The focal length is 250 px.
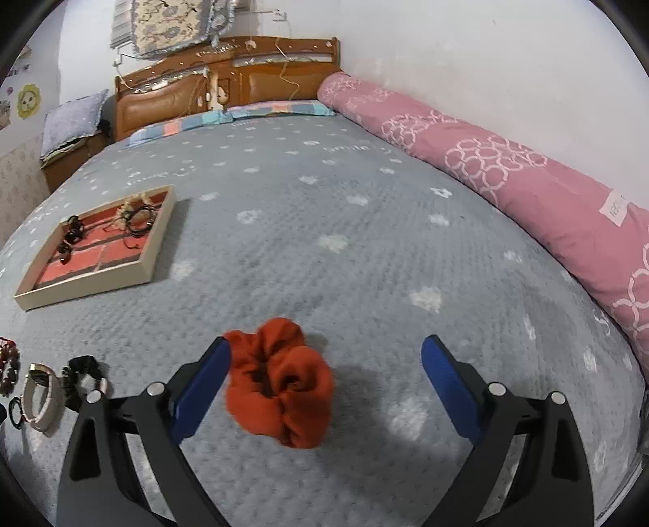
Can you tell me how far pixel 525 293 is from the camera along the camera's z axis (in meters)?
0.247

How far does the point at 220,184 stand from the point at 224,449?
48.3 cm

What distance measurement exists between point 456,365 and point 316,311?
166 millimetres

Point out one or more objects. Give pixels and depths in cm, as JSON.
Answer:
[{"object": "orange scrunchie", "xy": [280, 389], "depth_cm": 14.4}]

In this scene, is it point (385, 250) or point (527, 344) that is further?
point (385, 250)

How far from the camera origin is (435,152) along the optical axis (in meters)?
0.587

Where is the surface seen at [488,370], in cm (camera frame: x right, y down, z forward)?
(14.6, 9.4, 17.5)

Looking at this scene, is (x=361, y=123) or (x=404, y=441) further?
(x=361, y=123)

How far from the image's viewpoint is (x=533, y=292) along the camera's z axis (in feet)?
0.817

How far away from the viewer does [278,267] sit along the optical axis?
0.283m

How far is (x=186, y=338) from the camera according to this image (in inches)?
8.05

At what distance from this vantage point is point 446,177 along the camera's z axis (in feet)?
1.817

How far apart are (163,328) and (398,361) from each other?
0.742ft

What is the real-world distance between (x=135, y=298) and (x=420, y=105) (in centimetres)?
111.0

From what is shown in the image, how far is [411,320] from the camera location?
227 mm

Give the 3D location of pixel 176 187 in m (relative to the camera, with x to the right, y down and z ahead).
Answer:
(-0.340, -0.180, 0.478)

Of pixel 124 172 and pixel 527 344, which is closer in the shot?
pixel 527 344

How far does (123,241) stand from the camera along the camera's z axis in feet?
1.029
